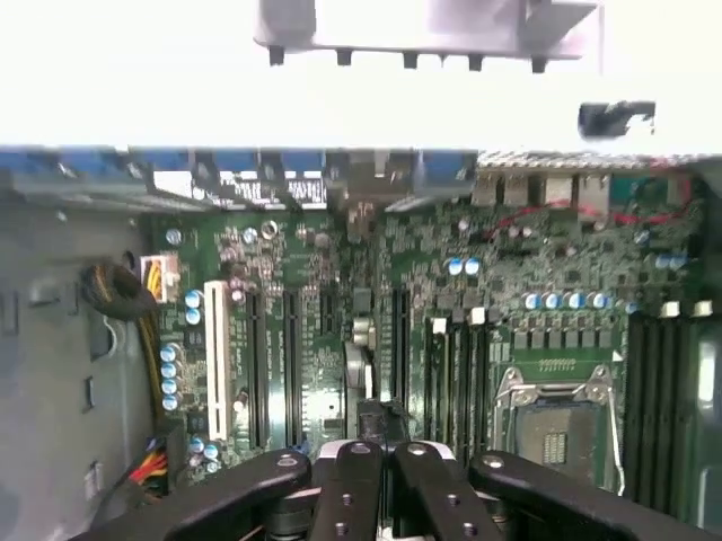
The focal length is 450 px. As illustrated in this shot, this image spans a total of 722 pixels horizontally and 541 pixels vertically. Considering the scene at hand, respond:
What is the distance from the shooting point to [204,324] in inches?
9.65

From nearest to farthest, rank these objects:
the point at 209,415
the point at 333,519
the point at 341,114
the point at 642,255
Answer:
the point at 333,519 → the point at 341,114 → the point at 209,415 → the point at 642,255

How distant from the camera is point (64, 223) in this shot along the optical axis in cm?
17.2

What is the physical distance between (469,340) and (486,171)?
0.311 feet

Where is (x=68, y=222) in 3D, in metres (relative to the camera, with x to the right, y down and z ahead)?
(-0.116, -0.021, 0.175)

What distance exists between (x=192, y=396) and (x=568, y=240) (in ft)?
0.77

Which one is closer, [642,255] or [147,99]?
[147,99]

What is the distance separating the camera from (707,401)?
10.51 inches

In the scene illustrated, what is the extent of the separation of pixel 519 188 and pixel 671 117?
0.14 m

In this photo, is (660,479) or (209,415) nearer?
(209,415)

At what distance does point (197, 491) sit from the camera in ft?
0.29

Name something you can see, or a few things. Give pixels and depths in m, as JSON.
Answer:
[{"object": "green motherboard", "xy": [340, 327], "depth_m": 0.254}]

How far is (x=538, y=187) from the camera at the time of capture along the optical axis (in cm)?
23.4

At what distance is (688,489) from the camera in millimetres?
275

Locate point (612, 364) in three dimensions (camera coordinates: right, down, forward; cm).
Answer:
(15.3, 5.4, 26.8)

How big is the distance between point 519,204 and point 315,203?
11.3 cm

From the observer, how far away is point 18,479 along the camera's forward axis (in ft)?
0.48

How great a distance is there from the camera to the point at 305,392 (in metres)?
0.26
